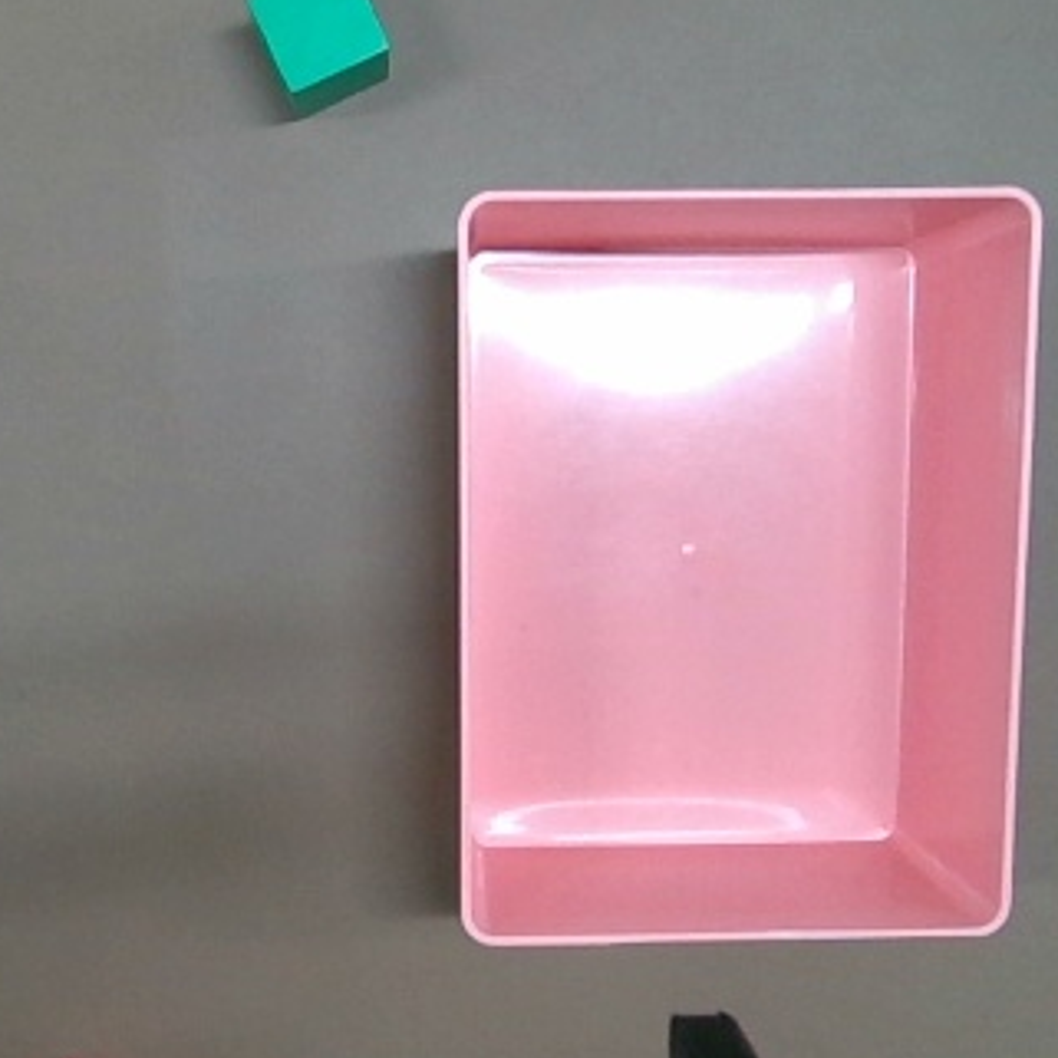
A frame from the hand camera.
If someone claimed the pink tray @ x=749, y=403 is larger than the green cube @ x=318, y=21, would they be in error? no
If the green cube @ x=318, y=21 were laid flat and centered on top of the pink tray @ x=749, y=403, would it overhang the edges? no
